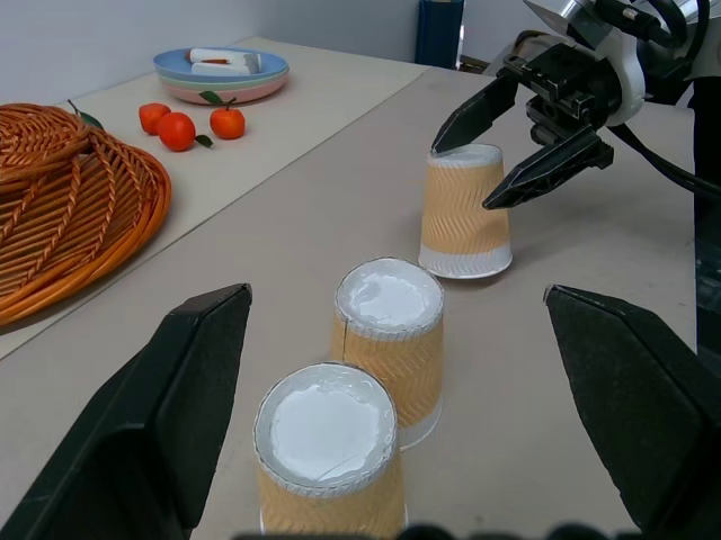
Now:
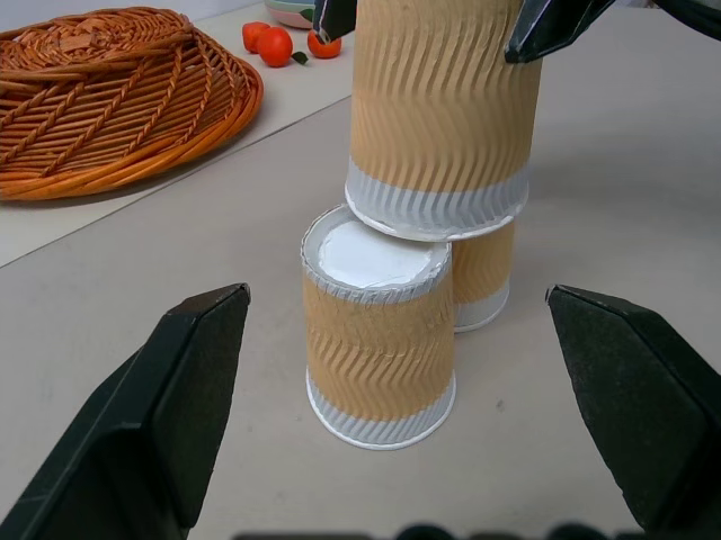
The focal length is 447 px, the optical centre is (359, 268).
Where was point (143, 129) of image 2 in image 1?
[43, 254]
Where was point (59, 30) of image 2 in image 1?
out of view
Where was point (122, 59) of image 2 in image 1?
[11, 180]
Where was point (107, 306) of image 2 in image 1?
[21, 477]
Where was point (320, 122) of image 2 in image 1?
[234, 216]
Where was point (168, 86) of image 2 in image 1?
[68, 202]
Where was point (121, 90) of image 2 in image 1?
[13, 214]
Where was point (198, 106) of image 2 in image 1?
[104, 218]
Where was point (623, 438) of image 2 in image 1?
on the gripper
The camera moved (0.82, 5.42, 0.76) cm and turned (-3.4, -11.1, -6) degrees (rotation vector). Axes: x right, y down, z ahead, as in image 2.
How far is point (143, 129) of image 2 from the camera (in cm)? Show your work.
Match in image 1: (43, 254)
Lens distortion: small
With the camera's turn undone = (43, 254) rotated by (3.4, 11.1, 6) degrees = (161, 205)
Shift in y = 205 - 129 = 76 px
Pixels from centre = 205 - 268 = -63 px
Depth = (focal length · move down - pixels from centre · move ahead) / shift = (447 · 5.42 - (-63) · 0.76) / 76 = (2422.74 - (-47.88)) / 76 = 2470.62 / 76 = 32.5 cm
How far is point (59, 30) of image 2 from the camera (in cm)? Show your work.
Match in image 1: out of view, so can't triangulate
Depth ≈ 39.8 cm
